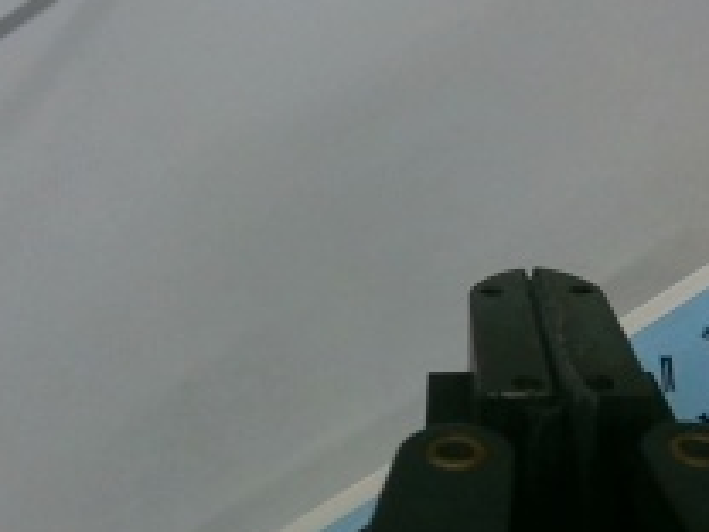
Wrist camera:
- camera to the spot at pixel x=369, y=284 distance pls
Report lengths in cm. No need to be exact.
- 20 cm
- Depth estimate for the spot at pixel x=240, y=503, please. Report lengths in cm. No need to be exact.
- 19 cm
- Which is at less depth: the spot at pixel x=359, y=165 or the spot at pixel x=458, y=393?
- the spot at pixel x=458, y=393
- Where along the depth axis is the spot at pixel x=192, y=66, counting from the camera? Report lengths in cm. No need to be exact.
- 24 cm
- How far back from the lens is the spot at pixel x=189, y=104? Report lengths in cm. No need to be exact.
- 23 cm
- Can you measure the spot at pixel x=458, y=393 to the spot at pixel x=192, y=66? Report lengths in cm. No need to be exact.
- 18 cm
